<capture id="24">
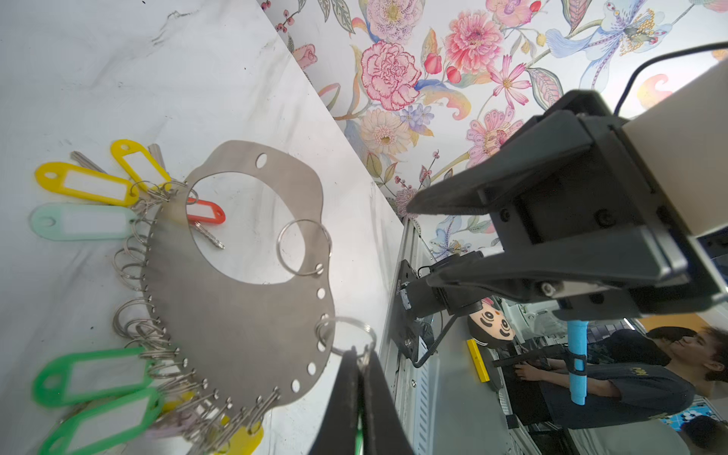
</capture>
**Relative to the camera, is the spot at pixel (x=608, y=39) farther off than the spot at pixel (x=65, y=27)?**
yes

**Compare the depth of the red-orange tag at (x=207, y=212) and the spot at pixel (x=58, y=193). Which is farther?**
red-orange tag at (x=207, y=212)

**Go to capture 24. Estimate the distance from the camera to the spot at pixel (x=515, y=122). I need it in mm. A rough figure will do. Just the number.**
600

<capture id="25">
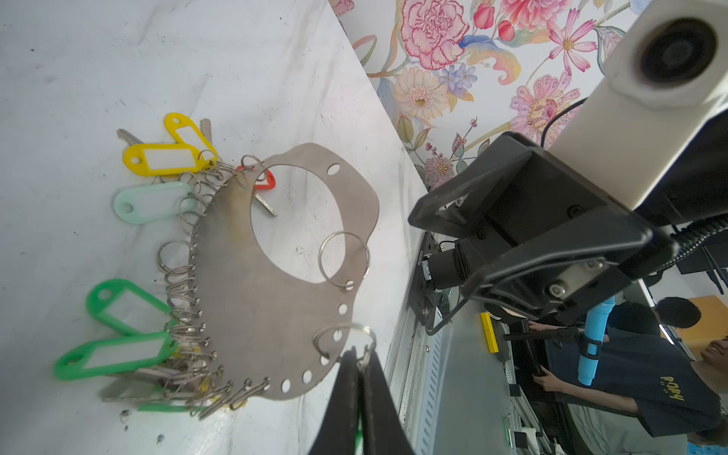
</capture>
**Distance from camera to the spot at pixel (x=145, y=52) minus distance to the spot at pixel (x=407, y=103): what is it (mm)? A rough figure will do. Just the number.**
-449

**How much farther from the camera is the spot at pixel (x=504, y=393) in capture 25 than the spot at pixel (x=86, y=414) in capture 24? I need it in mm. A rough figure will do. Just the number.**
512

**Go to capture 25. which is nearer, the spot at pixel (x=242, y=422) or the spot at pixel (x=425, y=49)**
spot at pixel (x=242, y=422)

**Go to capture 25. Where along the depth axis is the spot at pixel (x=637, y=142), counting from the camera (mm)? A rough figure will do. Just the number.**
118

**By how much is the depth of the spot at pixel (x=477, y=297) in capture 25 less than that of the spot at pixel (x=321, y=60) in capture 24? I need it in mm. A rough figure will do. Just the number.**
537

